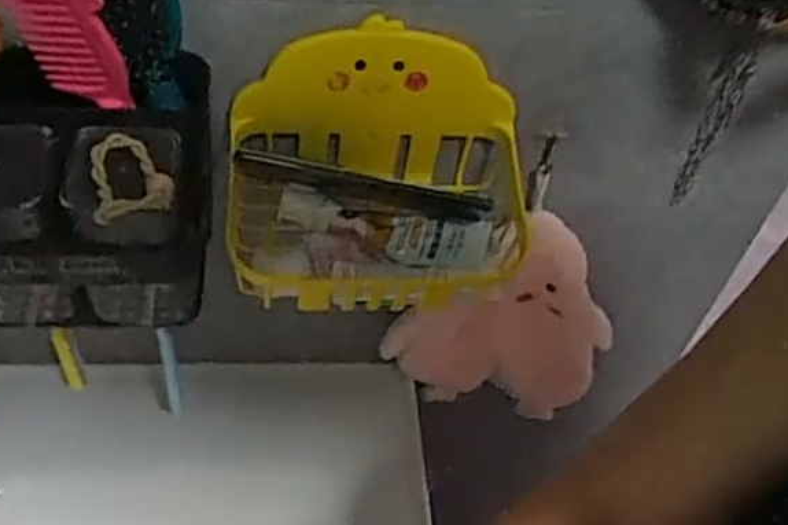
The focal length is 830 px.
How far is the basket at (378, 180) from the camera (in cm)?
53.1
